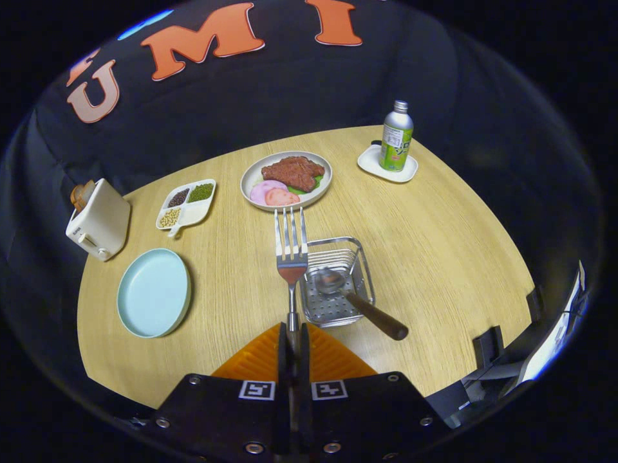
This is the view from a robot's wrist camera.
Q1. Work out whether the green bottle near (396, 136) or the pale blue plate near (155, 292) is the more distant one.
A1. the green bottle

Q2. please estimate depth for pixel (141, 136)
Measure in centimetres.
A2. The camera is 50.2 centimetres from pixel (141, 136).

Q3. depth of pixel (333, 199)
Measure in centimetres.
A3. The camera is 42.7 centimetres from pixel (333, 199).

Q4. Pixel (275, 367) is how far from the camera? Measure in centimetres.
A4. Its depth is about 8.2 centimetres.

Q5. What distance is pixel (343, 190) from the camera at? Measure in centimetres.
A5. It's about 44.2 centimetres away.

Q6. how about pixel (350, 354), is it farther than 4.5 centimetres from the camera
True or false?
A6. True.

